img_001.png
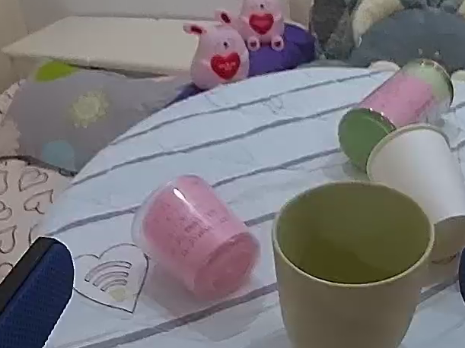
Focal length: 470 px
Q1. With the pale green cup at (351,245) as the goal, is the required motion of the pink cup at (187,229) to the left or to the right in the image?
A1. right

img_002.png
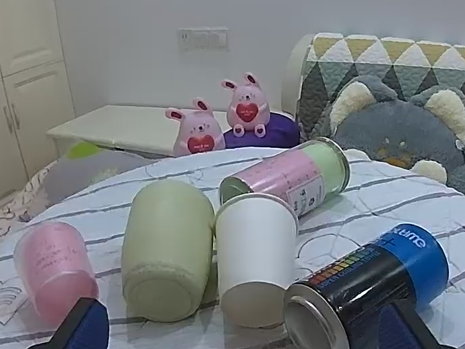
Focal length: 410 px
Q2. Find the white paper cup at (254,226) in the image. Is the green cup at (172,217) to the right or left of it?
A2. left

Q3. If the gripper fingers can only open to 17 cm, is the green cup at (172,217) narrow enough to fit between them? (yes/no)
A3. yes

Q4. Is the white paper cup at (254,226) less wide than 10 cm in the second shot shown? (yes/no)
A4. yes

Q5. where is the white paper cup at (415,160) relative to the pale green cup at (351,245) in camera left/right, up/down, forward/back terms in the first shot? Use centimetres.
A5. right by 6.1; up by 3.9; forward by 7.4

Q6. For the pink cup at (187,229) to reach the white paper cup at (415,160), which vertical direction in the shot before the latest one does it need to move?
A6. up

